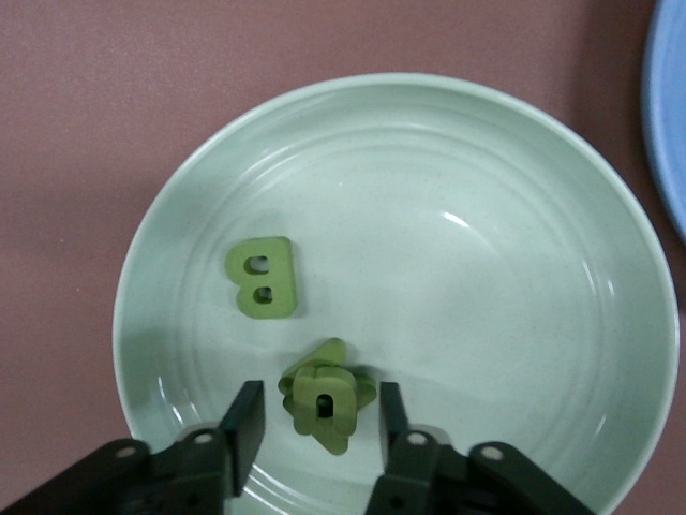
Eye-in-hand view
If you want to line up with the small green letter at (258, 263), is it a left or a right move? Left, I think.
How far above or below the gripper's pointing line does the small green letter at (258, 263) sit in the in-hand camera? Go 6.2 cm up.
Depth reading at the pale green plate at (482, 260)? Approximately 16.0 cm.
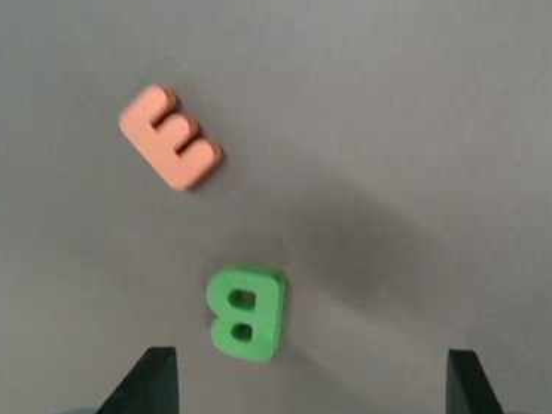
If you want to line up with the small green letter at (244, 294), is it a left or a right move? Left, I think.
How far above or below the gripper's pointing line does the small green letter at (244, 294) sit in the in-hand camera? Go 1.7 cm up.
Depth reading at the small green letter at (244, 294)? Approximately 20.0 cm.
